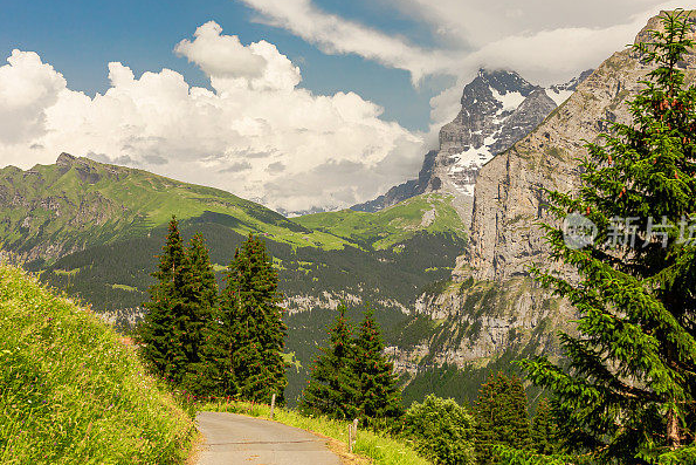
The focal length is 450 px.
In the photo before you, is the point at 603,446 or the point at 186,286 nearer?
the point at 603,446

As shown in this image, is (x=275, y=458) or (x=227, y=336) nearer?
(x=275, y=458)

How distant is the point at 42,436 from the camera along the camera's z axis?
747cm

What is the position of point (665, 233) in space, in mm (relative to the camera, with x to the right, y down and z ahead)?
(7524, 35, 10580)

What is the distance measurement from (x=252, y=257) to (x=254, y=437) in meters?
22.5

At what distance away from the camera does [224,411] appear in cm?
3288

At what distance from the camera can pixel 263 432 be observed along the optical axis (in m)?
21.4

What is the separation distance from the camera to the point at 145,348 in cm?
3641

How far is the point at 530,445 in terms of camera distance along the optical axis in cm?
6294

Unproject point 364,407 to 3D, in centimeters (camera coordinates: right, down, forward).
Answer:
(144, 1530, 3948)

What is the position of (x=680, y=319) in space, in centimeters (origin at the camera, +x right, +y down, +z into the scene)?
(776, 203, 1041)

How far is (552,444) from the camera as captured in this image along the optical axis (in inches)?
429

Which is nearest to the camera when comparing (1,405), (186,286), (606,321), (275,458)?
(1,405)

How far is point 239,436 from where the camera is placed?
20089 mm

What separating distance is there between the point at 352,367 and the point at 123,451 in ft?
109

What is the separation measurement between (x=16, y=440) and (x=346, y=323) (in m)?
37.1

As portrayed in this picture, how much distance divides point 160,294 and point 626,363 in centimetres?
3479

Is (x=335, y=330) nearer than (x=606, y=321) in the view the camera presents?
No

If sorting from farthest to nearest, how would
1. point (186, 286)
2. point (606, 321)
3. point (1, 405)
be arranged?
point (186, 286)
point (606, 321)
point (1, 405)

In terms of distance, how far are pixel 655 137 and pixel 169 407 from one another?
17787 mm

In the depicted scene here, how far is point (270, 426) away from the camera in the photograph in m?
23.8

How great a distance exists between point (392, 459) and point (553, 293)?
7654 mm

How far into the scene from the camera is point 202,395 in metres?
36.6
